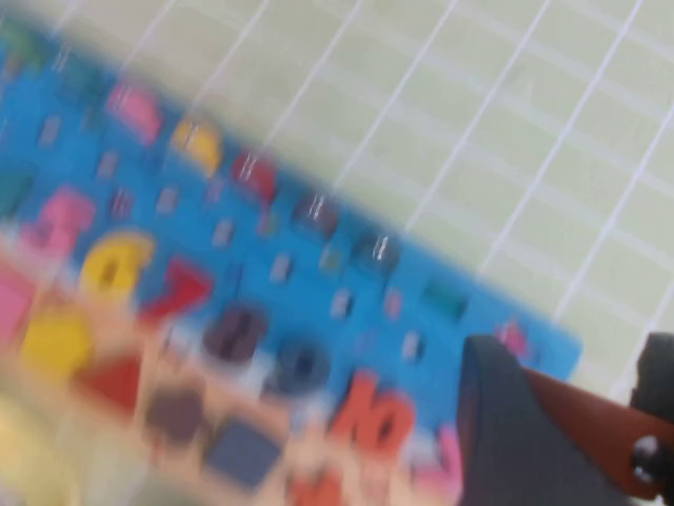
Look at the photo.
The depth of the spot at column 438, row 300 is 35 cm.
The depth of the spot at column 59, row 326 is 34 cm.
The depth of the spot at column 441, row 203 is 37 cm.
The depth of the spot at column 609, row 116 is 38 cm.
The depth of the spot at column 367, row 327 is 35 cm.
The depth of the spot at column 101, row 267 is 35 cm.
